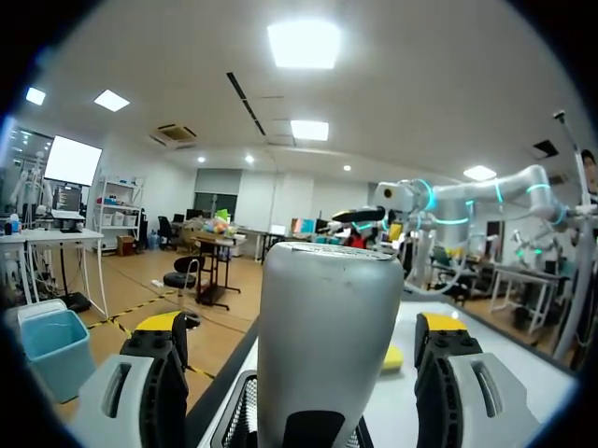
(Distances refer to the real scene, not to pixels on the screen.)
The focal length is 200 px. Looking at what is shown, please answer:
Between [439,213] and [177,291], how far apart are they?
8.758 feet

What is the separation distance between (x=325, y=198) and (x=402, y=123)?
2.831 meters

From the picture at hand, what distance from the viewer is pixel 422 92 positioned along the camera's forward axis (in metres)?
1.517

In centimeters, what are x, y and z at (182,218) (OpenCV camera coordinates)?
(-347.8, -34.1, 493.4)

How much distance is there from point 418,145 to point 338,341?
366.8cm

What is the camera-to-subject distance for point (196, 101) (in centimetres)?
207.9

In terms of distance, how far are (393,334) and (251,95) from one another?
2.788 metres

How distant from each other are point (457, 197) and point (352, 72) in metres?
1.925

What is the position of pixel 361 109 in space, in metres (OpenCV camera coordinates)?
(0.769, -1.624, 2.213)

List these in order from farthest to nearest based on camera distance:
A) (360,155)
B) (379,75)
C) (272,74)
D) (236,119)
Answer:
(360,155)
(236,119)
(272,74)
(379,75)

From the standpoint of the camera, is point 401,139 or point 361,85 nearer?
point 361,85

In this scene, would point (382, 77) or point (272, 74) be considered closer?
point (382, 77)

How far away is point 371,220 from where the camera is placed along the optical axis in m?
0.463

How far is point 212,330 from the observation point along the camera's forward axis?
1457mm

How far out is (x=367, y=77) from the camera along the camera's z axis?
1.566m

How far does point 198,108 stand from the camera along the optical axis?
2.293 metres

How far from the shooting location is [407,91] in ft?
5.256

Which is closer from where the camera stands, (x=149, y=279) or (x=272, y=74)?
(x=272, y=74)

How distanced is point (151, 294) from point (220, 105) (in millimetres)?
2699

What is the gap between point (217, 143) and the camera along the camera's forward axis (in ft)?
12.053

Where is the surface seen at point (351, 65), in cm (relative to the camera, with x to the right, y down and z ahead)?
(48.2, -165.6, 142.5)

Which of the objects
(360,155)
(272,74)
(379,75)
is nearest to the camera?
(379,75)

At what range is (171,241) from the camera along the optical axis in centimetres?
445.6
